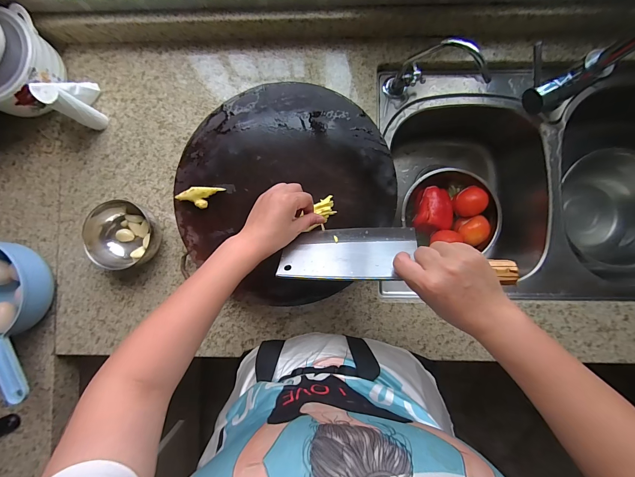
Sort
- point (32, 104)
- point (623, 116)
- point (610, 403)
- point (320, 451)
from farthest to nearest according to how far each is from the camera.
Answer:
point (623, 116), point (32, 104), point (610, 403), point (320, 451)

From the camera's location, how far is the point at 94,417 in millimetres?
257

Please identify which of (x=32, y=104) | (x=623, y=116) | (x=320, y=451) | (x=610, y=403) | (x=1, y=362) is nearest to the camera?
(x=320, y=451)

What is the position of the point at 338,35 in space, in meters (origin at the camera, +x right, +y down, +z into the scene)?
(0.038, -0.362, 0.524)

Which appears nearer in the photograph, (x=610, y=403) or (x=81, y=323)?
(x=610, y=403)

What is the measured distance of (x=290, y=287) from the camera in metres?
0.489

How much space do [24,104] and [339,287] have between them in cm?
61.5

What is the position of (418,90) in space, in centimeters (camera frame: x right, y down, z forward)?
(19.5, -28.5, 56.7)

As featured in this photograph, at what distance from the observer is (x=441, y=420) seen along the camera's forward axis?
0.380 metres

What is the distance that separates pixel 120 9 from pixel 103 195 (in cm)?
31.7

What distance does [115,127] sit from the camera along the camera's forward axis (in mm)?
548

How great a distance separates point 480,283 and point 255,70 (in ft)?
1.680

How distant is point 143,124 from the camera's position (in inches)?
21.43

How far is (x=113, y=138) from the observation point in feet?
1.791

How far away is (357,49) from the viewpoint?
1.753 ft

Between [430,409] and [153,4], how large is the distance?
0.747 meters

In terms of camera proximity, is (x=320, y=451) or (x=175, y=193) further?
(x=175, y=193)

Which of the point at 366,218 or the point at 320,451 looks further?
the point at 366,218

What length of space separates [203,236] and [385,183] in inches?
12.31

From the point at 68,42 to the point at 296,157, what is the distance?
0.492 metres

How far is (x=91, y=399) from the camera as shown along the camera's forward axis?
273mm

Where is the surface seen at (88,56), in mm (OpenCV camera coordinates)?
(-435, -345, 558)

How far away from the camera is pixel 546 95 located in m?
0.476
